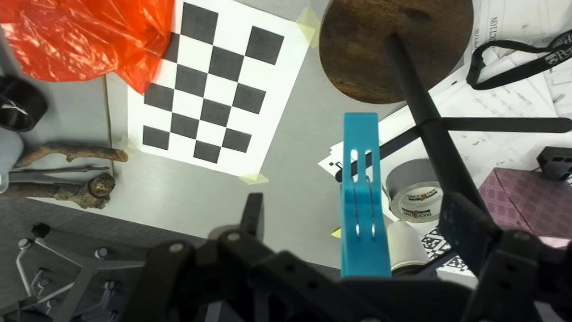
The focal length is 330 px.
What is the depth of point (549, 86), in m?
0.405
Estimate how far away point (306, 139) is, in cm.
50.1
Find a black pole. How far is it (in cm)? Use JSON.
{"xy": [447, 157], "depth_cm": 21.5}
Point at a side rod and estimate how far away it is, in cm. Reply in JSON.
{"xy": [399, 142], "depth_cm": 25.3}
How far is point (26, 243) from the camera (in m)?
2.157
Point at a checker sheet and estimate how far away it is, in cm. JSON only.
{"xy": [219, 90], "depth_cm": 45.2}
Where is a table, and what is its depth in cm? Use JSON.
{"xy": [308, 157], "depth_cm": 52.5}
